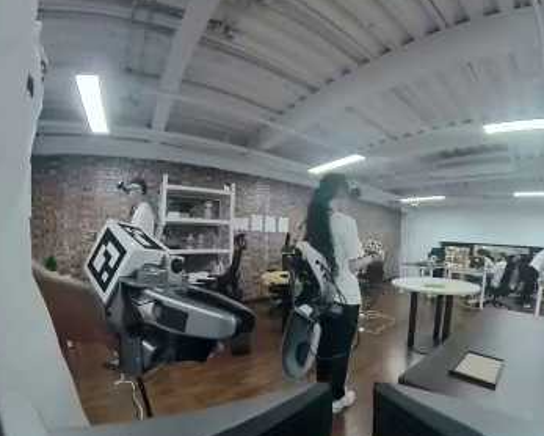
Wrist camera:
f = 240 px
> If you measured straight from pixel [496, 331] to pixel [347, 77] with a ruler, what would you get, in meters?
2.27 m
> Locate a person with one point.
[331, 279]
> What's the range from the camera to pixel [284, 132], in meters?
2.99 m
